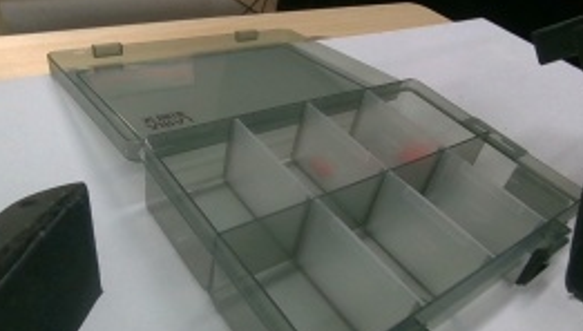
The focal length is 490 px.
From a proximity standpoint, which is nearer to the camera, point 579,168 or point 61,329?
point 61,329

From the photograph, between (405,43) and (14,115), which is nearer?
(14,115)

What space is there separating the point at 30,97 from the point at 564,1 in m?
1.006

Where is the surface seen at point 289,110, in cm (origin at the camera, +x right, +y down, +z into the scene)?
(-0.1, -3.0, 26.5)

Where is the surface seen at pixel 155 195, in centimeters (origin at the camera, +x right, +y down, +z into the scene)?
(-6.3, 1.4, 22.1)

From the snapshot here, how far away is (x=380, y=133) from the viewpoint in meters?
0.296

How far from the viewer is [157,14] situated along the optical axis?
2.025 m

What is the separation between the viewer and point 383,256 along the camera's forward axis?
245 mm

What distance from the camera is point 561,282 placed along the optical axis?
261mm

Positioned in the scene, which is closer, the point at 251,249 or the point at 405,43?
the point at 251,249

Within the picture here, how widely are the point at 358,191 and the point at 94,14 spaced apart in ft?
6.121

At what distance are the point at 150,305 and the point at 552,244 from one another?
0.188m

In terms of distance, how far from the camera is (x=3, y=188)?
22.3 cm

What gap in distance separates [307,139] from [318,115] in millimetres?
18

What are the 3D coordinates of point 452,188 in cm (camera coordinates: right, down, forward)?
(8.7, 1.3, 26.4)

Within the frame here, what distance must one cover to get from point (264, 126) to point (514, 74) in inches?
13.21

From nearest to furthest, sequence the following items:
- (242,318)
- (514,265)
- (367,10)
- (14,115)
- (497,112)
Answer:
1. (242,318)
2. (514,265)
3. (14,115)
4. (497,112)
5. (367,10)

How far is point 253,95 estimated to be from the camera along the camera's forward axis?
12.94 inches

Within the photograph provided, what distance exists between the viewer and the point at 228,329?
0.637ft

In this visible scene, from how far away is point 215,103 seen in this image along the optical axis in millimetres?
306

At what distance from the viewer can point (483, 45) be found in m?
0.534

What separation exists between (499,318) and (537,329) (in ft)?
0.061

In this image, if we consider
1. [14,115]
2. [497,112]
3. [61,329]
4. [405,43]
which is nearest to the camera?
[61,329]
